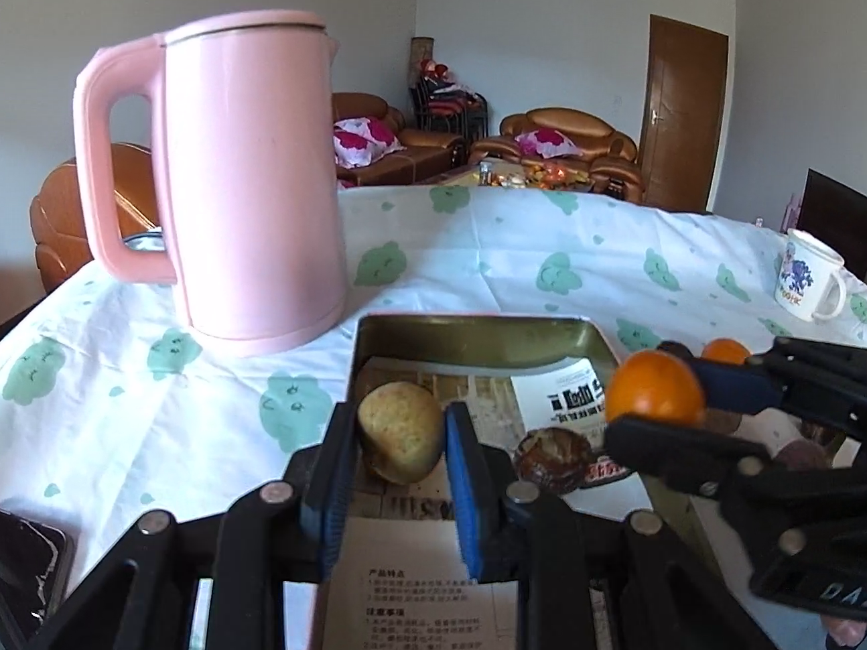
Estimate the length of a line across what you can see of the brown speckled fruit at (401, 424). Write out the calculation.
Actual span ≈ 2.9 cm
Opposite edges: (395, 383), (410, 483)
Span in pixels = √((410 − 395)² + (483 − 383)²) = 101 px
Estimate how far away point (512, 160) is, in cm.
312.4
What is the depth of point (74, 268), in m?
1.24
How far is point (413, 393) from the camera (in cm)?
11.4
